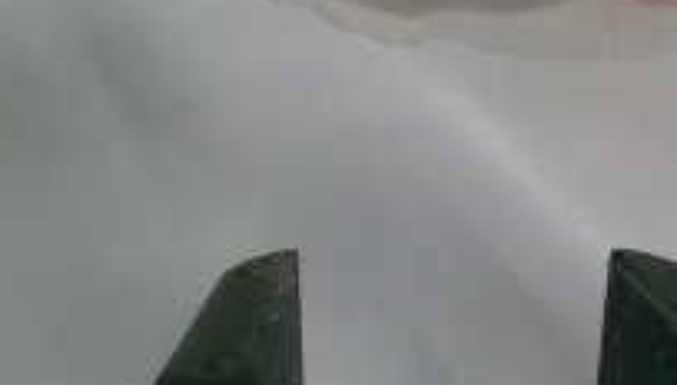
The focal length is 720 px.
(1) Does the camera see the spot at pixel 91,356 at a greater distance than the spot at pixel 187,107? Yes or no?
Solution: no
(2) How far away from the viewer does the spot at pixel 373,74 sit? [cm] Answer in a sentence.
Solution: Relative to the camera, the spot at pixel 373,74 sits at a depth of 23.9 cm.
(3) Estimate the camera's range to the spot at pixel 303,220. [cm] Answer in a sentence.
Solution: The z-distance from the camera to the spot at pixel 303,220 is 20.9 cm.
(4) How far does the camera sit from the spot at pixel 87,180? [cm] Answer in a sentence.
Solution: From the look of it, the spot at pixel 87,180 is 24.4 cm from the camera.
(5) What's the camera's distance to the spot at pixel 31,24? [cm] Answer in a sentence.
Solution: From the viewpoint of this photo, the spot at pixel 31,24 is 30.8 cm away.
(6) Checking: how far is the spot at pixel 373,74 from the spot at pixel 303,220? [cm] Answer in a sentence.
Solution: The spot at pixel 303,220 lies at a distance from the spot at pixel 373,74 of about 5.9 cm.
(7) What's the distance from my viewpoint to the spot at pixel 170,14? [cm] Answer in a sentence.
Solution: The spot at pixel 170,14 sits 28.7 cm from the camera.
